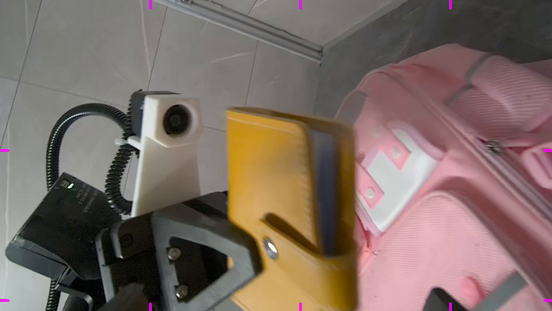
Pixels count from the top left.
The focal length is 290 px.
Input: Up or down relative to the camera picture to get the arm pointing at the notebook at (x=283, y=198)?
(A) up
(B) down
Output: A
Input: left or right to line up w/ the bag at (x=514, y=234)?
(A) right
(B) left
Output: A
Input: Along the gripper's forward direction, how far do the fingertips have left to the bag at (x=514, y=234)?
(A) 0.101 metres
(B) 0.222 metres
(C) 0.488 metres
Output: A
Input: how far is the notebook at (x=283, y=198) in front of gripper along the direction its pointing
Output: 0.029 metres.
